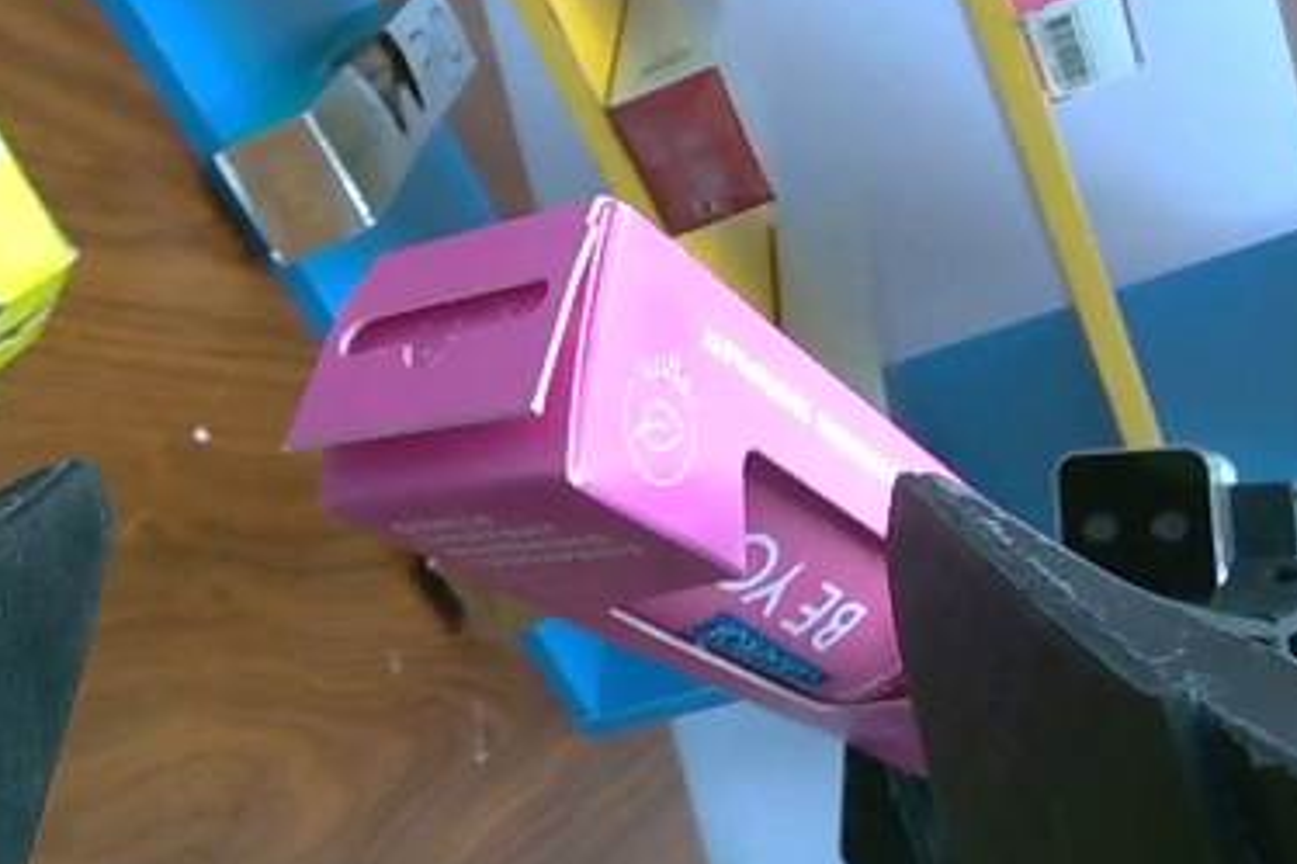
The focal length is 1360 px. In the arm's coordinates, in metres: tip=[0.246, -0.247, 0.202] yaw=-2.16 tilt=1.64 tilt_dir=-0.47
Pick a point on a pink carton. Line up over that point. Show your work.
Pink carton: at (549, 404)
Going straight down, the gripper lands at: (491, 518)
Error right in the image ≈ -0.009 m (as if seen from straight overhead; perspective puts the point's pixel right of the landing spot)
Error up in the image ≈ 0.003 m
Image right, in the arm's axes = (cos(yaw), sin(yaw)) = (cos(-2.16), sin(-2.16)) = (-0.556, -0.831)
Image up, in the arm's axes = (-sin(yaw), cos(yaw)) = (0.831, -0.556)
Move = error right × image right + error up × image up = -0.009 × (-0.556, -0.831) + 0.003 × (0.831, -0.556) = (0.007, 0.006) m
Goal = tip + move = (0.246, -0.247) + (0.007, 0.006) = (0.253, -0.241) m
Distance to move = √(0.007² + 0.006²) = 0.009 m
Already lined up (within 0.02 m)? 0.009 < 0.02, so yes
